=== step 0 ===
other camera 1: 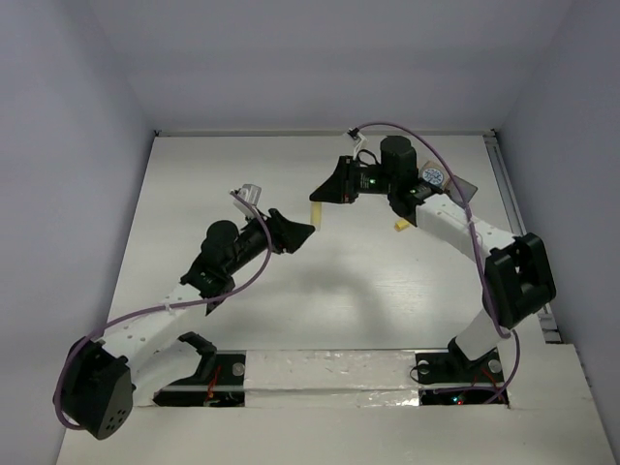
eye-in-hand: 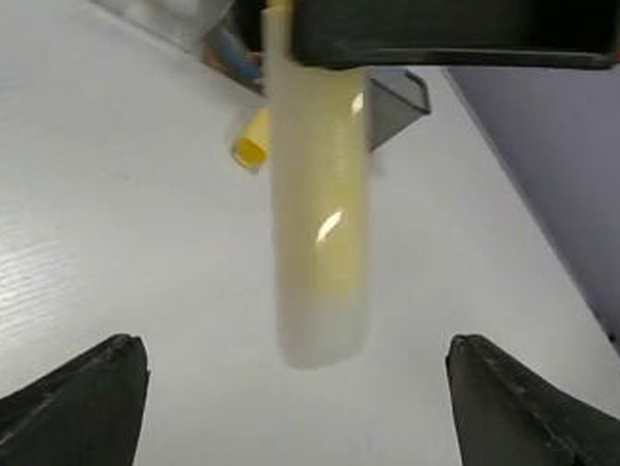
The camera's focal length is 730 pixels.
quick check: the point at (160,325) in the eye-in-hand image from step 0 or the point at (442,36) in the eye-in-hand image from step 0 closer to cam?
The point at (442,36) in the eye-in-hand image from step 0
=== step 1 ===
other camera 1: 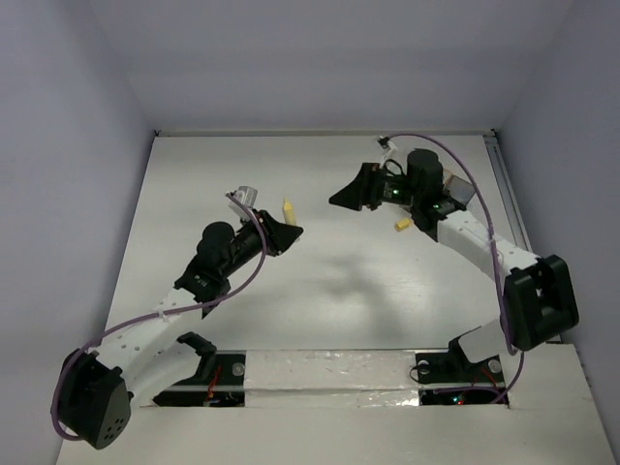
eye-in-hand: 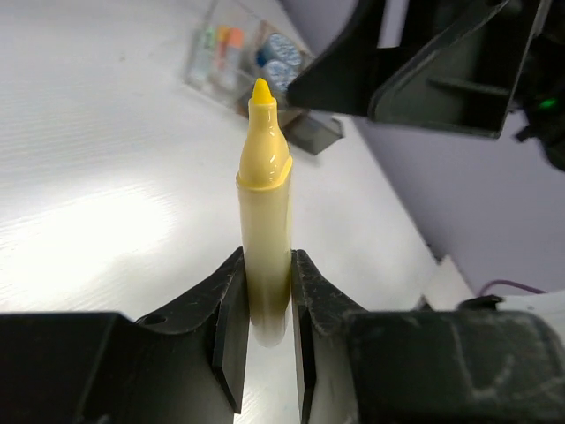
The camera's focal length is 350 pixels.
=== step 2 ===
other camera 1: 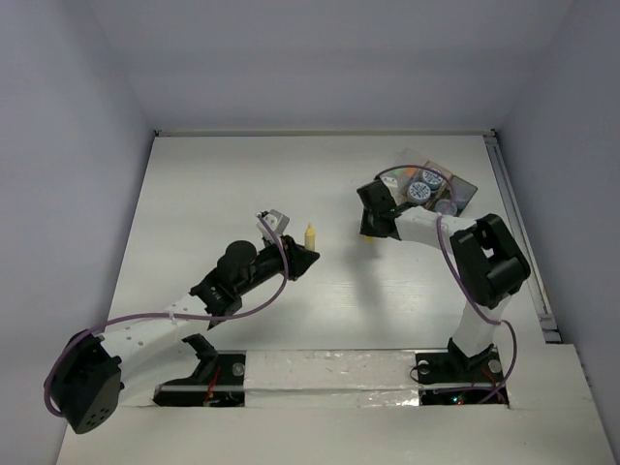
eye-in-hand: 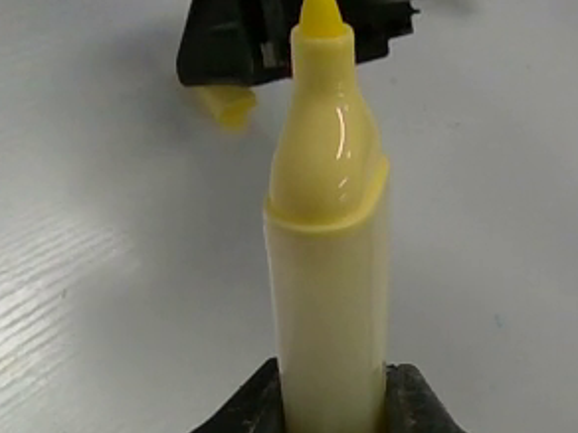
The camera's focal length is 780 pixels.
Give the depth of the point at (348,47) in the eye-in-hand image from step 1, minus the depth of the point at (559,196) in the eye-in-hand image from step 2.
-22.3 cm
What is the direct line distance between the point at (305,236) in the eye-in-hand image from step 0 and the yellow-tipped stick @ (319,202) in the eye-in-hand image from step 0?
0.8 cm
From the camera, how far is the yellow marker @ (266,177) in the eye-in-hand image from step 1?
9.0 cm
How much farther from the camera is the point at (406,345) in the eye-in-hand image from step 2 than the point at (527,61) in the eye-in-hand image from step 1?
11.8 cm
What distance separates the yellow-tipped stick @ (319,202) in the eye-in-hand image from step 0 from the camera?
15.4 cm
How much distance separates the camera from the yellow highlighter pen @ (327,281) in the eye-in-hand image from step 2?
9.7 cm
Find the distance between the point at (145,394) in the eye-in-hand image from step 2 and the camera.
29.7 cm
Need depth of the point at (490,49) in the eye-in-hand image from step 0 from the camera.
16.2 cm
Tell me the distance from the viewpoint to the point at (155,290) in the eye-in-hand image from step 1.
31.9 cm
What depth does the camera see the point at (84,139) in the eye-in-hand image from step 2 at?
34.7 cm
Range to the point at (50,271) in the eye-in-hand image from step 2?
31.0 cm
